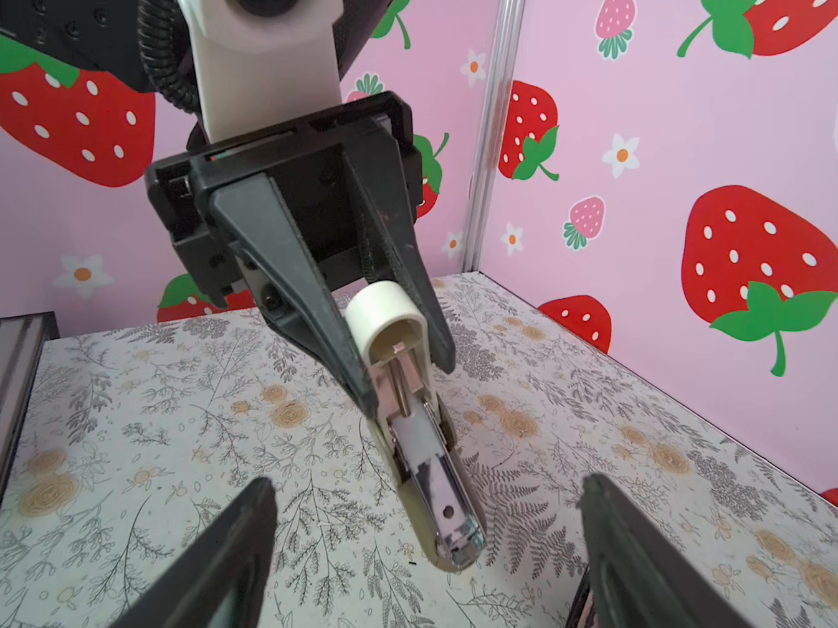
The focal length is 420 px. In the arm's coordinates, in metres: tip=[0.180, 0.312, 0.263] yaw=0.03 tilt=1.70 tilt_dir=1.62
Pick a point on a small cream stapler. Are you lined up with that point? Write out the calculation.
Small cream stapler: pixel (433, 482)
Where the gripper would land if it went straight down: below the image
Error right in the image ≈ 0.008 m
Error up in the image ≈ 0.039 m
Image right, in the arm's axes = (cos(yaw), sin(yaw)) = (cos(0.03), sin(0.03)) = (1.000, 0.030)
Image up, in the arm's axes = (-sin(yaw), cos(yaw)) = (-0.030, 1.000)
Move = error right · image right + error up · image up = 0.008 · (1.000, 0.030) + 0.039 · (-0.030, 1.000) = (0.007, 0.039) m
Target = tip + move = (0.180, 0.312) + (0.007, 0.039) = (0.187, 0.351) m
Distance to move = √(0.007² + 0.039²) = 0.040 m
Lined up (within 0.02 m)? 0.040 ≥ 0.02, so no
